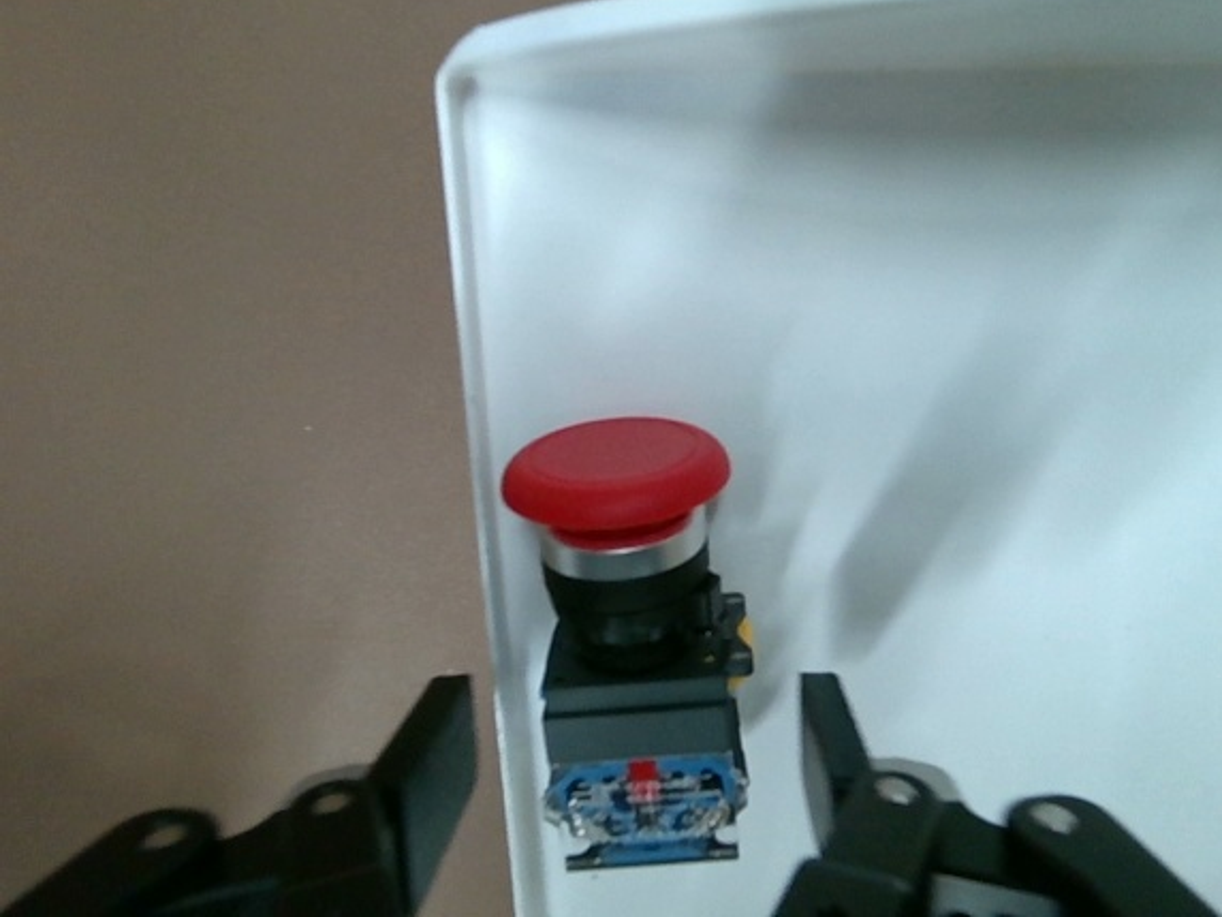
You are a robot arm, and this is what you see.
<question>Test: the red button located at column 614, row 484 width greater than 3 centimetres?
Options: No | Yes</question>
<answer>Yes</answer>
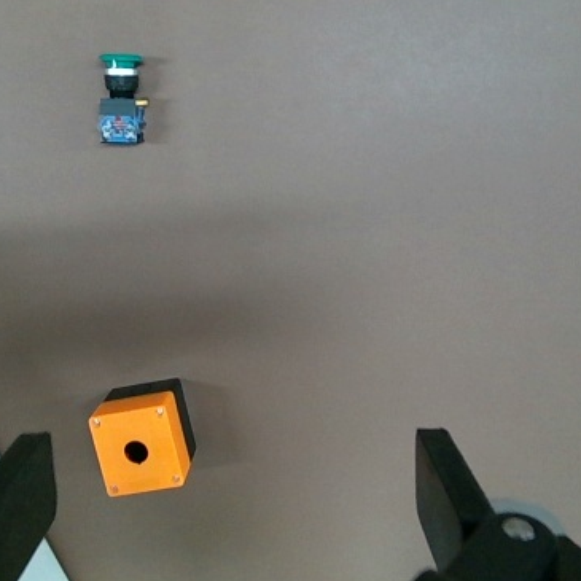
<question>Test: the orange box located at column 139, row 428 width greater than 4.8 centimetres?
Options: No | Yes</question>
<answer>Yes</answer>
